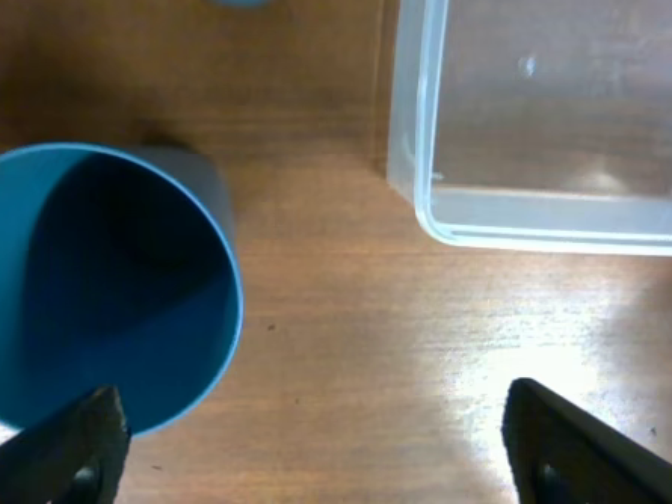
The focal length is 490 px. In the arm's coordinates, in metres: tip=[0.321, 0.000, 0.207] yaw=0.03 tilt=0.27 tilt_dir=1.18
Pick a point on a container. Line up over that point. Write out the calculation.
Container: at (595, 126)
Going straight down, the gripper lands at: (279, 215)
Gap right in the image ~ 0.209 m
Gap up in the image ~ 0.059 m
Image right, in the arm's axes = (cos(yaw), sin(yaw)) = (cos(0.03), sin(0.03)) = (1.000, 0.030)
Image up, in the arm's axes = (-sin(yaw), cos(yaw)) = (-0.030, 1.000)
Move = gap right * image right + gap up * image up = 0.209 * (1.000, 0.030) + 0.059 * (-0.030, 1.000) = (0.207, 0.065) m
Goal = tip + move = (0.321, 0.000) + (0.207, 0.065) = (0.528, 0.065) m
Distance to move = sqrt(0.207**2 + 0.065**2) = 0.217 m
Lined up to begin with (within 0.02 m)? 0.217 >= 0.02, so no
